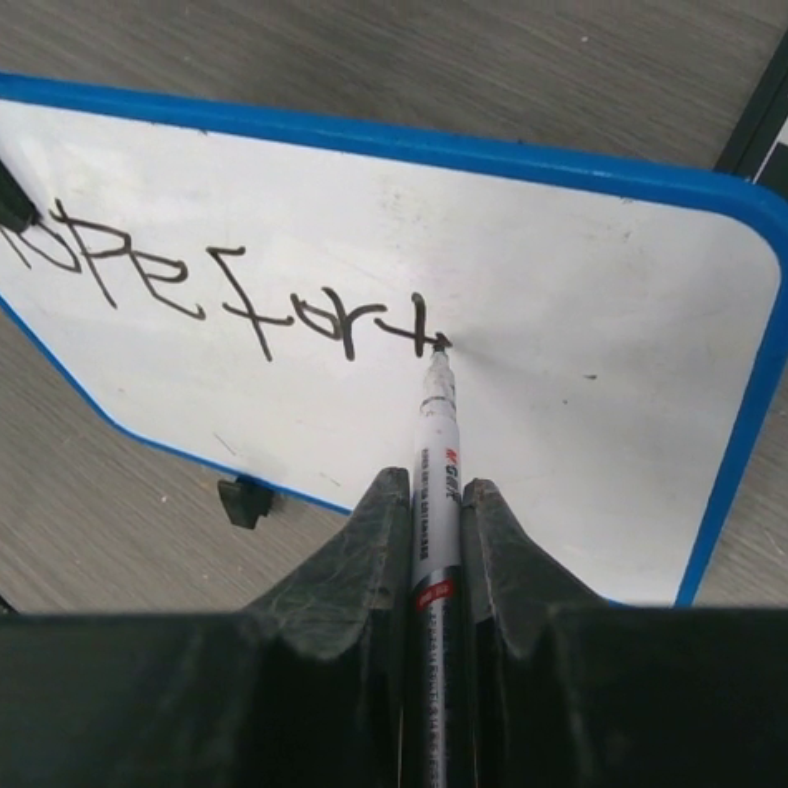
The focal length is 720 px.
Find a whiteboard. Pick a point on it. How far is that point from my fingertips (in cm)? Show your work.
Where the fingertips would meet: pixel (439, 494), depth ≈ 14.9 cm
Whiteboard: pixel (259, 249), depth ≈ 20.1 cm
Ahead = object depth - fingertip depth = 20.1 - 14.9 = 5.2 cm
Right of the fingertips ≈ -5.2 cm
Down from the fingertips ≈ -6.2 cm
Total distance = √(ahead² + right² + down²) = √(5.2² + (-5.2)² + (-6.2)²) = 9.6 cm
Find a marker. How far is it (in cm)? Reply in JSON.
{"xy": [435, 767], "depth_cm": 8.6}
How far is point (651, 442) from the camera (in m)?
0.203
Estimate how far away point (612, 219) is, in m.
0.148
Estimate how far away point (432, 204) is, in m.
0.162
